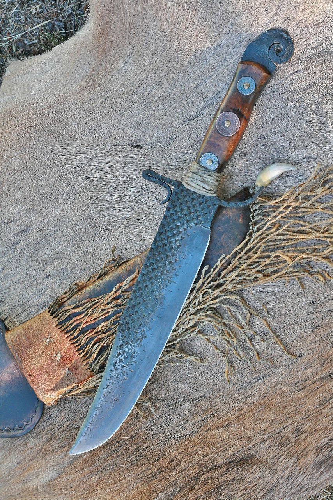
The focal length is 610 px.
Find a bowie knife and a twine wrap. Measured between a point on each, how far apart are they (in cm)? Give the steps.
Bowie knife: pixel (177, 248), depth ≈ 49.7 cm
Twine wrap: pixel (202, 180), depth ≈ 49.2 cm
Gap in the image plane ≈ 5.9 cm
Depth gap = 49.7 − 49.2 = 0.5 cm
Straight-line distance = √(gap in the image plane² + depth gap²) = √(5.9² + 0.5²) = 5.9 cm
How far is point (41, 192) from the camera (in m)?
0.553
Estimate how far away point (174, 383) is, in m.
0.535
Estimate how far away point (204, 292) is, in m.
0.515
